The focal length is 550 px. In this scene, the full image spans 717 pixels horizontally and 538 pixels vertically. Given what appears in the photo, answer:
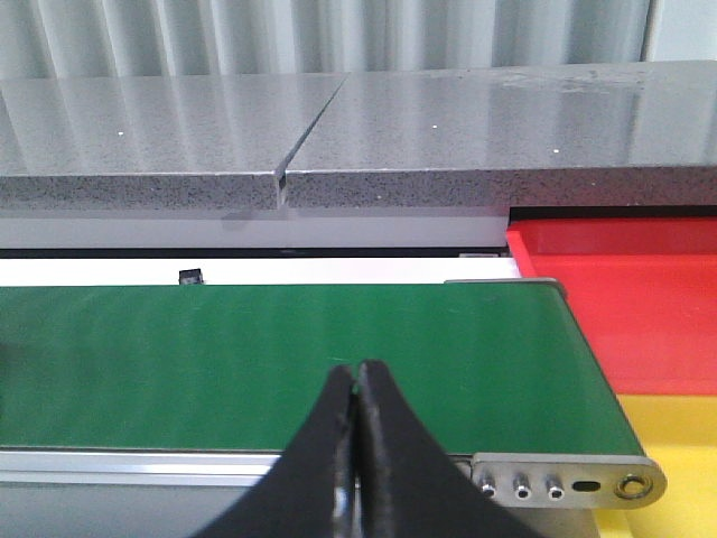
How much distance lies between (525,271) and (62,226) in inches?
18.31

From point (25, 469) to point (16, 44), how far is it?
1.132 meters

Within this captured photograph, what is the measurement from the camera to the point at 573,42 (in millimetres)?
1000

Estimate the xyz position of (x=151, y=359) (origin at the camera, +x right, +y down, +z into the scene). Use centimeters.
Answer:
(-11.4, 5.8, 31.2)

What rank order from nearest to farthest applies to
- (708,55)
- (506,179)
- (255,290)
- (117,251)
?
(255,290) → (506,179) → (117,251) → (708,55)

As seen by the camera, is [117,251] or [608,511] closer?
[608,511]

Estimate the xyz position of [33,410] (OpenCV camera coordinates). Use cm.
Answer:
(-16.2, 7.8, 28.0)

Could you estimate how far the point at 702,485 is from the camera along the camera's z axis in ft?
0.987

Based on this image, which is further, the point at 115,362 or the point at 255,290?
the point at 255,290

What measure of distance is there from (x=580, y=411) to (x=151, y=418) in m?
0.205

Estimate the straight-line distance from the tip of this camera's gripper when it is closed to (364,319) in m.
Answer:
0.221

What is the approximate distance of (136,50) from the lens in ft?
3.586

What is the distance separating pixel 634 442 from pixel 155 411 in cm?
22.3

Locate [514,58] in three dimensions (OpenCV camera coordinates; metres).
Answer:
(0.297, -0.367, 1.034)

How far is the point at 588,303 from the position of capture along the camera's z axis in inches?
18.31

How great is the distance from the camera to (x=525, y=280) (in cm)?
36.8

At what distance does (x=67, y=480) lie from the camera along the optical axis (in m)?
0.261

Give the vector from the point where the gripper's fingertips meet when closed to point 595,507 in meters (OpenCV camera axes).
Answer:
(0.101, 0.076, 0.123)

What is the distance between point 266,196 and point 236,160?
0.059 meters

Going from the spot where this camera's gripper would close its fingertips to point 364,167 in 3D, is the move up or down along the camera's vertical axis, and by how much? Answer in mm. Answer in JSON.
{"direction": "up", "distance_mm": 116}

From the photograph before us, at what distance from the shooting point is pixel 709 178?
48.5cm

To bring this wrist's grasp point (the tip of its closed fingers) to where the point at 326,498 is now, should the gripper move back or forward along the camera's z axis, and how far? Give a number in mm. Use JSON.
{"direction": "back", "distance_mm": 48}

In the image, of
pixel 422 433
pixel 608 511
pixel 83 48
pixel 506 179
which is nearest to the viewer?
pixel 422 433

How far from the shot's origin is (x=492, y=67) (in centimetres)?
101.5

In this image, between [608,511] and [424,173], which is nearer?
[608,511]

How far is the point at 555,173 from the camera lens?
0.495 metres

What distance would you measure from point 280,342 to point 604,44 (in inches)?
36.84
